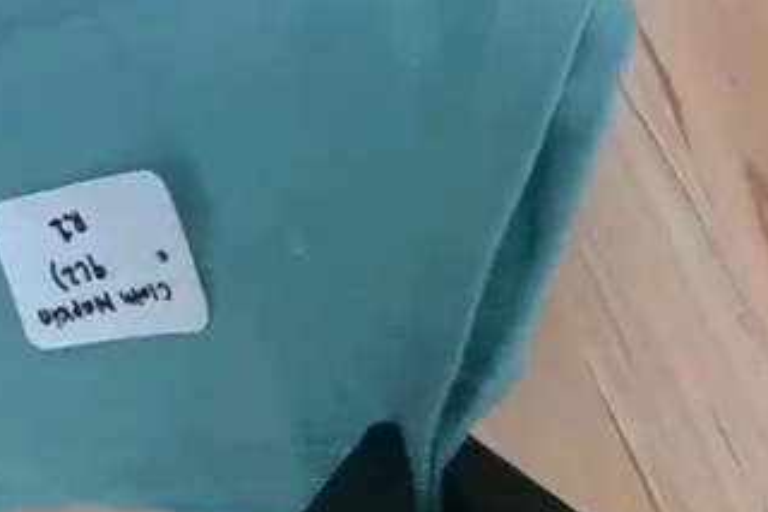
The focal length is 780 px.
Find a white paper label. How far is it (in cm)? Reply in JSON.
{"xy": [97, 263], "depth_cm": 17.5}
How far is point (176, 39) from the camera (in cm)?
16.6
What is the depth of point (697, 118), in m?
0.182
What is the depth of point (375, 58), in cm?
16.6
